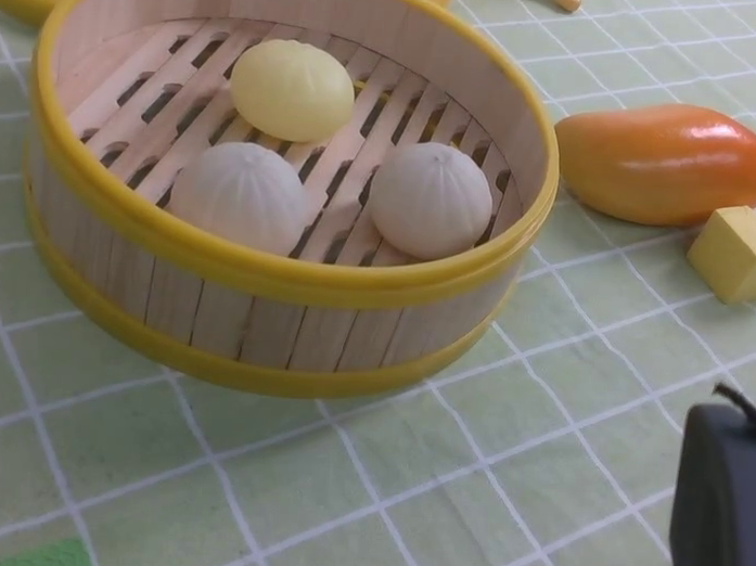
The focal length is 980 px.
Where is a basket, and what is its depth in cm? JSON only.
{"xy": [336, 320], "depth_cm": 34.0}
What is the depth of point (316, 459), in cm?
35.1
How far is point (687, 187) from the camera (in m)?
0.491
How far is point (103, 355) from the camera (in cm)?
35.6
